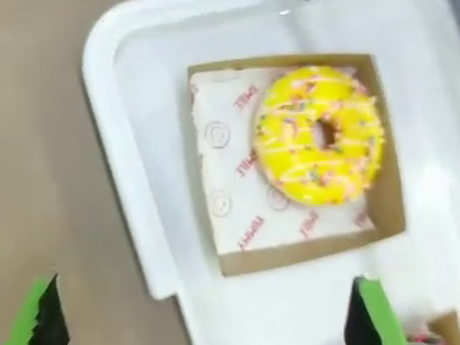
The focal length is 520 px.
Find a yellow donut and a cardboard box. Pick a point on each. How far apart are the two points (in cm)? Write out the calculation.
Yellow donut: at (319, 138), depth ≈ 33.9 cm
Cardboard box: at (384, 199), depth ≈ 35.2 cm
Offset in the image plane ≈ 6.7 cm
Depth offset = 35.2 - 33.9 = 1.3 cm
Total distance = √(offset in the image plane² + depth offset²) = √(6.7² + 1.3²) = 6.8 cm
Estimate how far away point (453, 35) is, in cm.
40.7
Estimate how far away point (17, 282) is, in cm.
29.8
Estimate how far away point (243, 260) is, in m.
0.33
